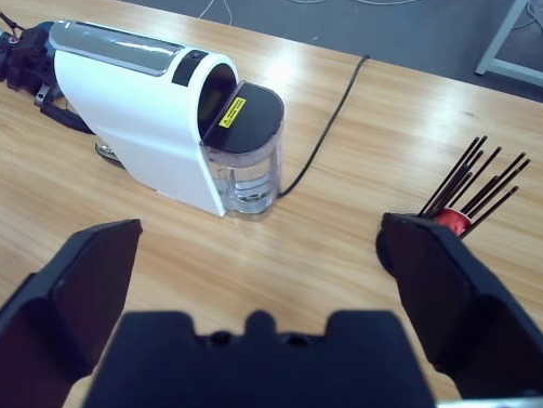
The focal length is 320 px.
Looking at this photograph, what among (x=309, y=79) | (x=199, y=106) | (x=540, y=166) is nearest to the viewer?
(x=199, y=106)

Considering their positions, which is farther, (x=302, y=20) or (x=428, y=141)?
(x=302, y=20)

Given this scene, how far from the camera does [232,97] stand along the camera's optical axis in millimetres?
389

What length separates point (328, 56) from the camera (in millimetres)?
668

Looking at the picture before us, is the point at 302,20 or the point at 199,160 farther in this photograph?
the point at 302,20

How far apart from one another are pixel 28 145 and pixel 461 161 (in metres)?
0.697

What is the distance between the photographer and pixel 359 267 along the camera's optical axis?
0.450 meters

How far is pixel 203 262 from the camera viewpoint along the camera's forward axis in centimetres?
46.5

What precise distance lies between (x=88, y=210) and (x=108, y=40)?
0.271 m

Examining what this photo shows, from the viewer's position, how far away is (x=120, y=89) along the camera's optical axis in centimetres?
35.7

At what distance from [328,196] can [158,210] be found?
27.1 cm

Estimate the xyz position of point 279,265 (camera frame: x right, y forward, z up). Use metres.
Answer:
(0.012, 0.457, -0.089)

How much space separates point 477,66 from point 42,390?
84.23 inches

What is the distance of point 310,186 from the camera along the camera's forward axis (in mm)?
521

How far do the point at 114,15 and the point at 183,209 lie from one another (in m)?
0.566

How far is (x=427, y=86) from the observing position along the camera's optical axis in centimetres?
61.5

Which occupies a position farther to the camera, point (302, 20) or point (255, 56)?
point (302, 20)

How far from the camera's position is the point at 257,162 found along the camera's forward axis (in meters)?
0.373

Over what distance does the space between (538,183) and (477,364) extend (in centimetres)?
56.4

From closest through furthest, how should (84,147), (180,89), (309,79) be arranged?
1. (180,89)
2. (84,147)
3. (309,79)

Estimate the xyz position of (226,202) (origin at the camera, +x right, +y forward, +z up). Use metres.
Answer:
(-0.065, 0.466, 0.001)

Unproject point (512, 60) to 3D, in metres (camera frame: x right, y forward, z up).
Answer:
(1.244, 1.749, 0.741)

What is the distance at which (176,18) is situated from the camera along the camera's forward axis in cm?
75.7
